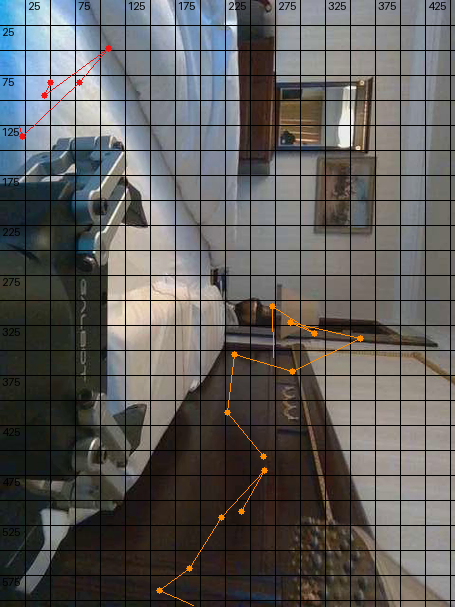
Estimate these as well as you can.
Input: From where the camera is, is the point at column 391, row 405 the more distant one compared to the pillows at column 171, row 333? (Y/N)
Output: Y
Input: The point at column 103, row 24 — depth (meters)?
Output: 0.75
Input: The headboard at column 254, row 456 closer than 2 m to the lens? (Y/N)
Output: Y
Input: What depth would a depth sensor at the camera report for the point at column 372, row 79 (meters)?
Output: 3.69
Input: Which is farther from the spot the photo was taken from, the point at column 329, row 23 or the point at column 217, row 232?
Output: point at column 329, row 23
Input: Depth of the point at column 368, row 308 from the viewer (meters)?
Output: 3.97
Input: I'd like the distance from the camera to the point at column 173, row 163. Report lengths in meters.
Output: 1.25
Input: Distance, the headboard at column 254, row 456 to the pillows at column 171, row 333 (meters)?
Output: 0.43
